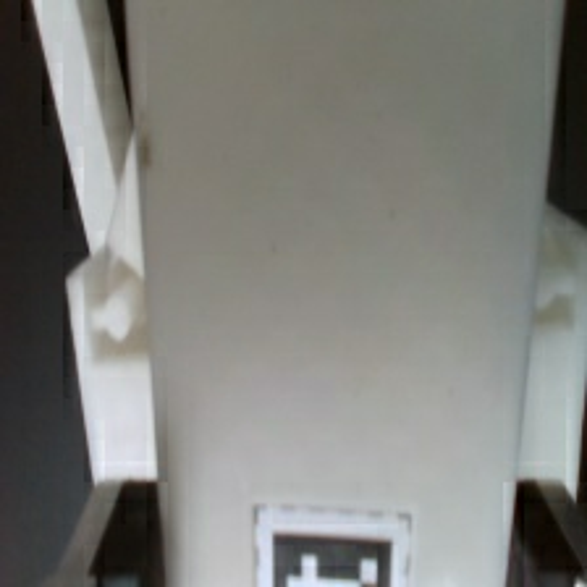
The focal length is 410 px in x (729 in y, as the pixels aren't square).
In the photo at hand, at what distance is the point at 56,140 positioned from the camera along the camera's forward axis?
0.742 ft

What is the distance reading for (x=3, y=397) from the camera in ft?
0.841

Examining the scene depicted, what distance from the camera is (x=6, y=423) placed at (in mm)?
259

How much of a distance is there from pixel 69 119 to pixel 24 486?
0.144 meters

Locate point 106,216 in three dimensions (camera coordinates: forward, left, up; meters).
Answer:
(0.220, 0.101, 0.022)

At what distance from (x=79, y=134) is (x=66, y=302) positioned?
0.060 meters

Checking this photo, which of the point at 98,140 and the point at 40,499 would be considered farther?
the point at 40,499

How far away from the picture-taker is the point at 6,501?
0.270 m

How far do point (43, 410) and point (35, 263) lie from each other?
0.053 meters

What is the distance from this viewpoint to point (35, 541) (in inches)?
10.81

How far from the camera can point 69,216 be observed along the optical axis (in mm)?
234

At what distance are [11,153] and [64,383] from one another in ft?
0.262

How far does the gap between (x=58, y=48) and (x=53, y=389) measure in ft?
0.381

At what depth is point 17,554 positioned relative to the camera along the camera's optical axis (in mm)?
277

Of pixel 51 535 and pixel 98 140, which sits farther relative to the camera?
pixel 51 535

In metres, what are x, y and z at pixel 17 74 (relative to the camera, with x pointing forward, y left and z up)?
(0.221, 0.150, 0.064)

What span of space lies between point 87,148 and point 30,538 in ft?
0.529

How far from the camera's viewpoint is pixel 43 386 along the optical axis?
254 millimetres

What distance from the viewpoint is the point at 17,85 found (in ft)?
0.728

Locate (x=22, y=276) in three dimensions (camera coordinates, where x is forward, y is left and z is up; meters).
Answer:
(0.242, 0.160, 0.004)
